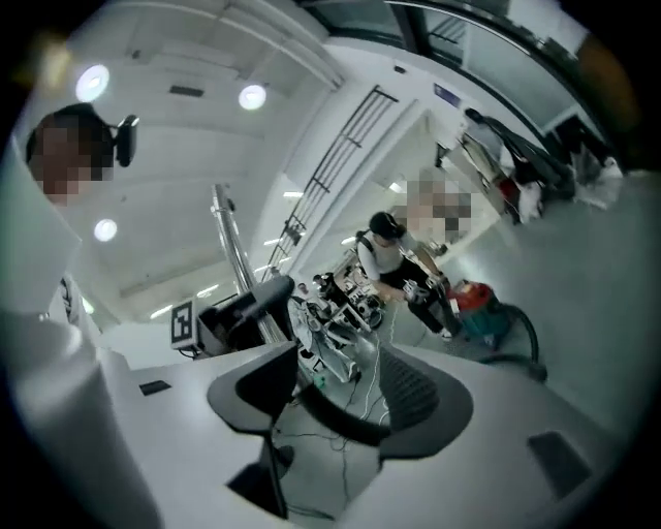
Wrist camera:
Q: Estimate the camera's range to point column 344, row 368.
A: Looks like 187 centimetres.
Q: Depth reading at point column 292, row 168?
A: Point column 292, row 168 sits about 427 centimetres away.
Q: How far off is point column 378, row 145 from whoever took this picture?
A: Roughly 269 centimetres from the viewpoint.
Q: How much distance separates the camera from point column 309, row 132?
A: It's 356 centimetres away.
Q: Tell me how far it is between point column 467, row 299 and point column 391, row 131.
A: Roughly 338 centimetres in a straight line.
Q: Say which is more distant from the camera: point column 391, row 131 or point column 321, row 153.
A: I'd go with point column 321, row 153.
